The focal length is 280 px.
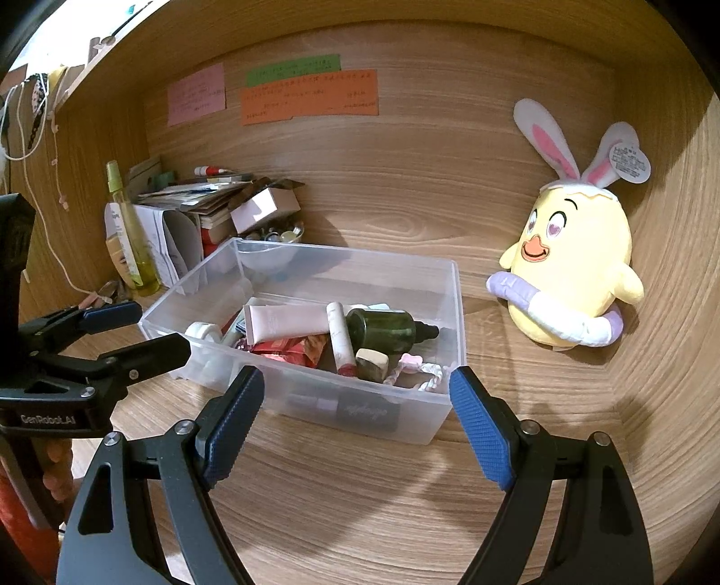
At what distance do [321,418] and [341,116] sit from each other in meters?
0.35

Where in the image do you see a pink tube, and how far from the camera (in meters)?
[288,322], 0.232 meters

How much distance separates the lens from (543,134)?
0.22 m

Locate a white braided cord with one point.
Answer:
(423, 376)

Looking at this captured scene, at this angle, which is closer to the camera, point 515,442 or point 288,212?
point 515,442

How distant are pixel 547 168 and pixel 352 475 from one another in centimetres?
39.0

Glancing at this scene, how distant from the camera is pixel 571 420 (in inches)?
7.11

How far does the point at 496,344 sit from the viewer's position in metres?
0.27

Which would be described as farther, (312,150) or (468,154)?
(312,150)

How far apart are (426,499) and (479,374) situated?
130 millimetres

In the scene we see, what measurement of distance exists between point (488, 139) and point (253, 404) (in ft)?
1.16

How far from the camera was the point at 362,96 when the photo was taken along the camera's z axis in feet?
0.93

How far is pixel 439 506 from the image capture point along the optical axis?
14.4 cm

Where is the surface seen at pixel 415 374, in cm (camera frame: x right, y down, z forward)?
(5.5, 6.9, 24.2)

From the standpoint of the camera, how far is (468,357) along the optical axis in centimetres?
25.8

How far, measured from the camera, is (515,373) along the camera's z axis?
23.5 centimetres

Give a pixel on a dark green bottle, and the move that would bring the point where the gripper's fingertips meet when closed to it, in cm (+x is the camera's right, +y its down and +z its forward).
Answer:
(383, 331), offset (2.2, -1.0, 9.6)

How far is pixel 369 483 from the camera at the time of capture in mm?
164

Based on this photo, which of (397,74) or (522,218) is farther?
(522,218)

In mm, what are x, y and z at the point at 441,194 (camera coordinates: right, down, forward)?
(112, -135, 331)
